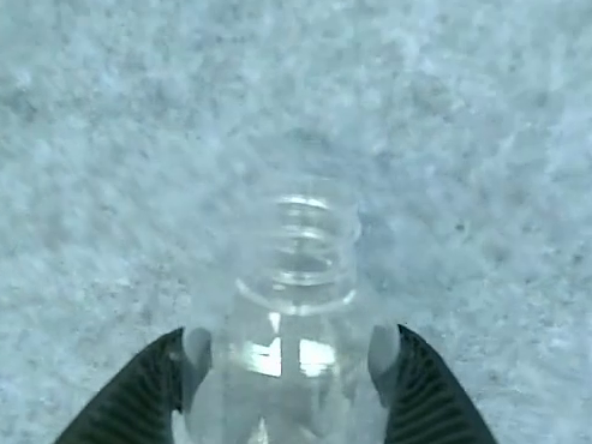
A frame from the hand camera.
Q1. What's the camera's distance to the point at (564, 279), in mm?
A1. 113 mm

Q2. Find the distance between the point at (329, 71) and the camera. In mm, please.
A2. 99 mm

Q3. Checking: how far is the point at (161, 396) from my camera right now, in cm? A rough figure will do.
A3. 10 cm

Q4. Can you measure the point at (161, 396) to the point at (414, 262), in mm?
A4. 58 mm

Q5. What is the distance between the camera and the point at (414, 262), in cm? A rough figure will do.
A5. 12 cm

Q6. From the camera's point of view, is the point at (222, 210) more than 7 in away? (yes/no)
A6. no

